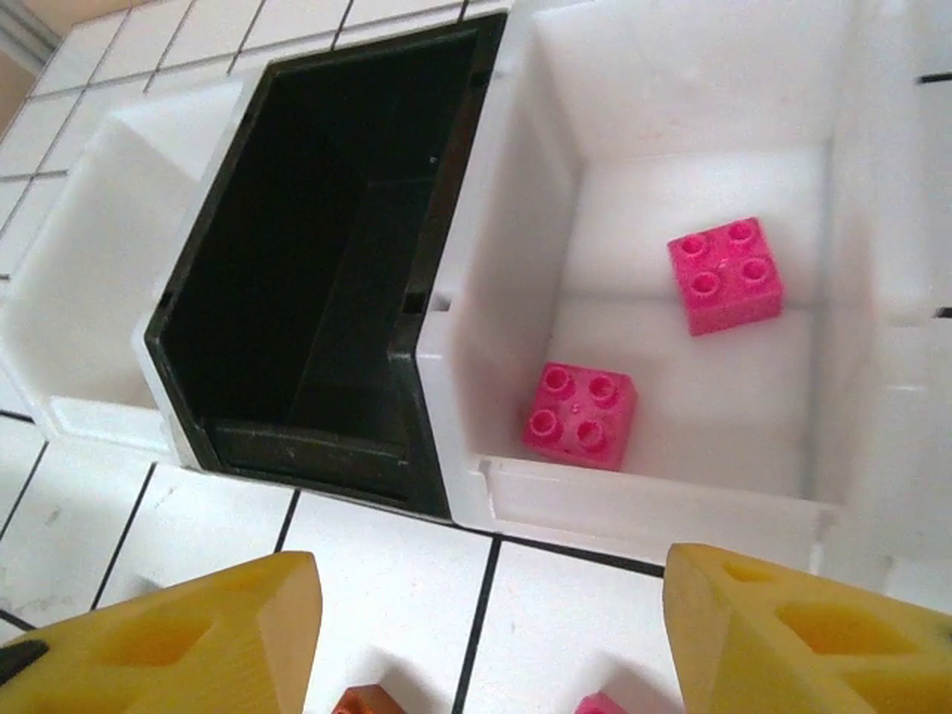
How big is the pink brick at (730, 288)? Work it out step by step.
Physical size ≈ 3.5 cm
Opposite edges: (715, 228), (740, 323)
Size in the image = sqrt((740 - 715)^2 + (323 - 228)^2) = 98 px
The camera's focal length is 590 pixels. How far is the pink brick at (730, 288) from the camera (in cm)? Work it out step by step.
Distance = focal length * physical size / size in the image = 590 * 3.5 / 98 = 21.1 cm
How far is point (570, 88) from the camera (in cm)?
22.8
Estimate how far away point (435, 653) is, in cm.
21.2
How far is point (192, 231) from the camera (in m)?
0.24
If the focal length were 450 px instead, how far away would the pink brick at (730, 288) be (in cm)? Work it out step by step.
Distance = focal length * physical size / size in the image = 450 * 3.5 / 98 = 16.1 cm
